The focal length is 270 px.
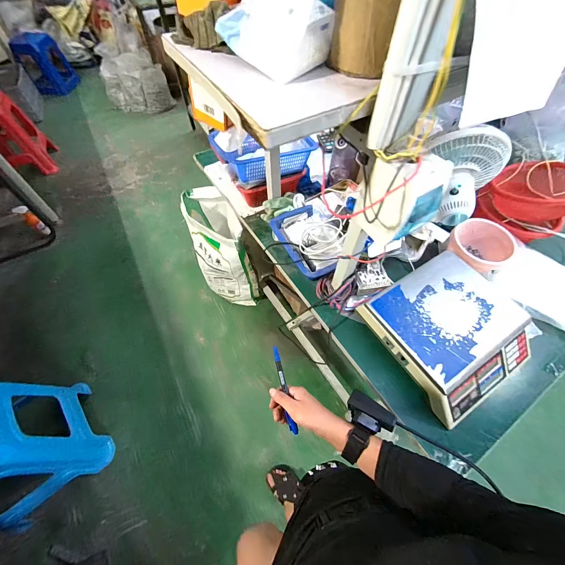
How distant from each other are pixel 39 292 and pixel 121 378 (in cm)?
68.6

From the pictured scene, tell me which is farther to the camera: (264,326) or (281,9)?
(264,326)

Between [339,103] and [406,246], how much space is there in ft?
1.578

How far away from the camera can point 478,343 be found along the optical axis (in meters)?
0.551

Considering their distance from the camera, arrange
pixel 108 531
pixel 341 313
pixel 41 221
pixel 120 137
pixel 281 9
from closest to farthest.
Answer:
pixel 281 9 → pixel 341 313 → pixel 108 531 → pixel 41 221 → pixel 120 137

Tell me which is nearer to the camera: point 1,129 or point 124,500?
point 124,500

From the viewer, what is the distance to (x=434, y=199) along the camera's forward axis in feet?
1.189

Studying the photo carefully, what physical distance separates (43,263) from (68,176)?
2.532ft

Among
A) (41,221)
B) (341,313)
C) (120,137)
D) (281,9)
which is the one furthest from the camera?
(120,137)

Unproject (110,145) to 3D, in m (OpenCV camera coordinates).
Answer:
(-1.287, -1.029, 2.004)

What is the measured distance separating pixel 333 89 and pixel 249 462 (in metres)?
1.235

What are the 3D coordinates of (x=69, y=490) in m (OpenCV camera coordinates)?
(-0.788, 0.769, 0.989)

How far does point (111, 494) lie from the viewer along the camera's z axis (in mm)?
1007

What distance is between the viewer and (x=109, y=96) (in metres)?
2.154

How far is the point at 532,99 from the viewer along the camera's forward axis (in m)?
0.387

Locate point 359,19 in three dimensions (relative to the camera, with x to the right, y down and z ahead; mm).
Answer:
(84, -285, 290)

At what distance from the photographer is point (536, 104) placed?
1.264ft

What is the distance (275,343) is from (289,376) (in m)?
0.167

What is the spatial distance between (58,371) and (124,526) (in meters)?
0.701

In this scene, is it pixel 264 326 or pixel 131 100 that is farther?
pixel 131 100

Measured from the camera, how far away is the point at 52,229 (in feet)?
5.010

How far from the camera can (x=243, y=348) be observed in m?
1.296

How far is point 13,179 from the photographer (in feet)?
4.397
